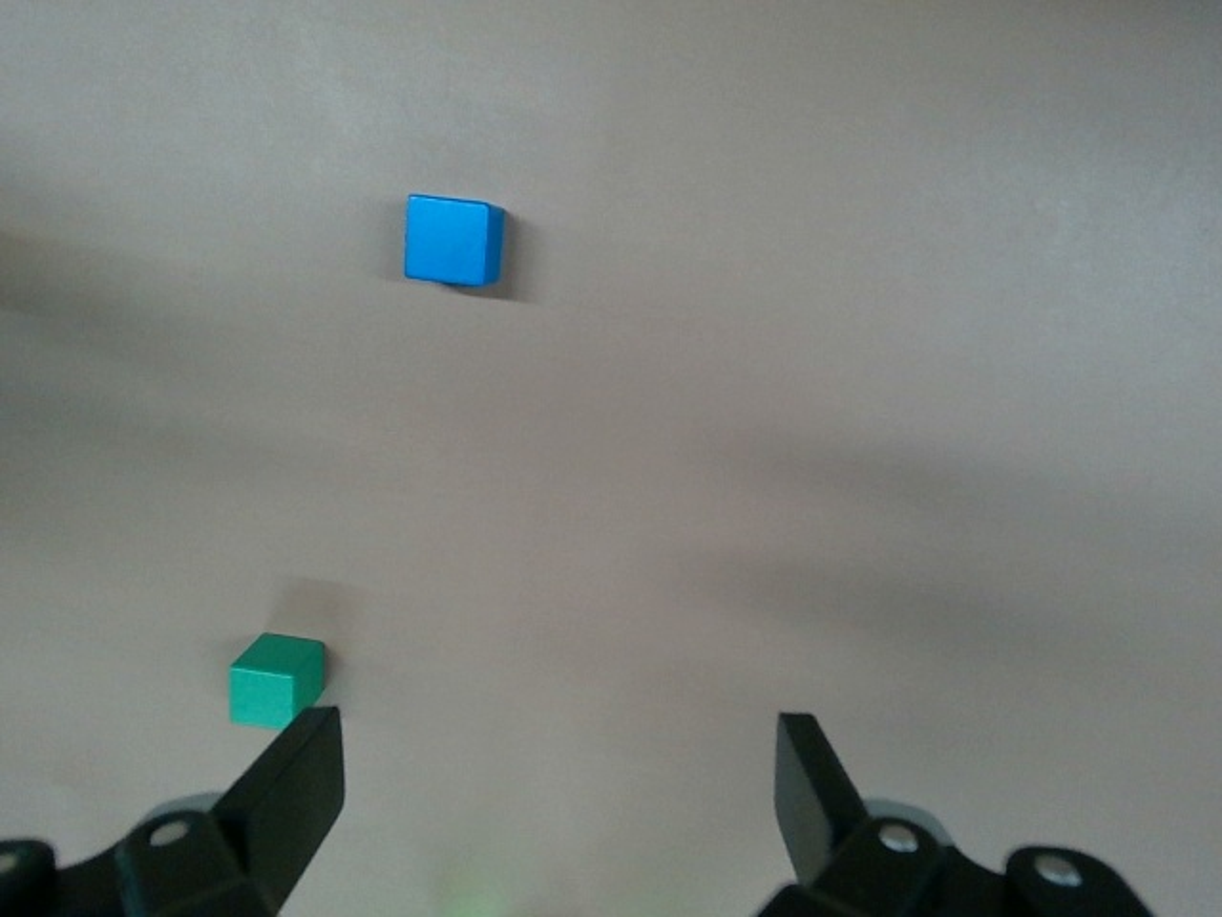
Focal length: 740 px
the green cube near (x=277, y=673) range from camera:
53.3 cm
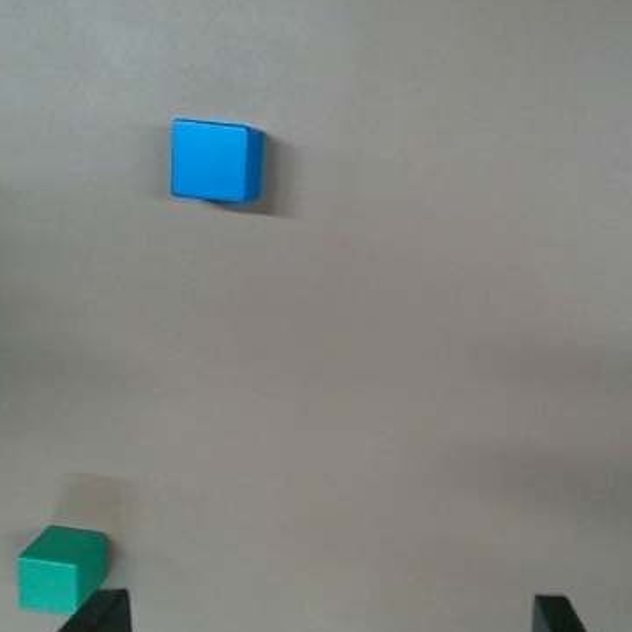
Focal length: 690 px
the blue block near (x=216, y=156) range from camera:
43.9 cm
